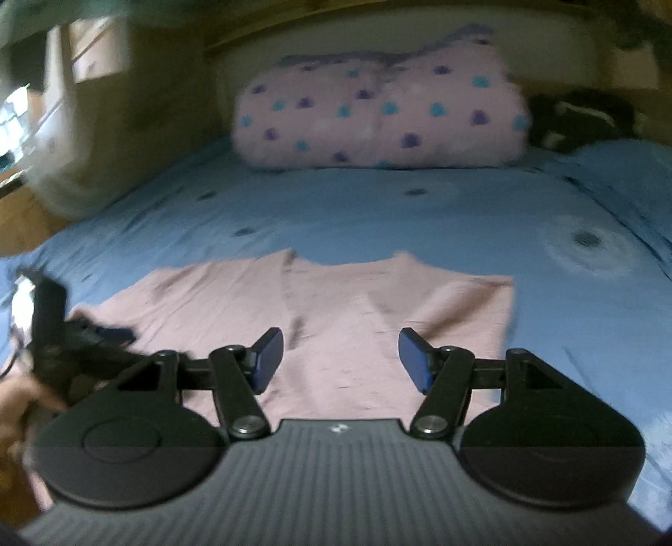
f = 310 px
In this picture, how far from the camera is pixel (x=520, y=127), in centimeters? About 61.1 cm.
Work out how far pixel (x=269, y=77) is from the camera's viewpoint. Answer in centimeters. About 83.3 cm.
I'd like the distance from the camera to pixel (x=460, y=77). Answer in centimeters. About 62.5 cm.
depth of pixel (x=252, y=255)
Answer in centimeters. About 48.9 cm.
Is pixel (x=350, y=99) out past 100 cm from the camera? No.
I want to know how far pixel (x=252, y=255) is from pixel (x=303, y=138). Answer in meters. About 0.452 m.
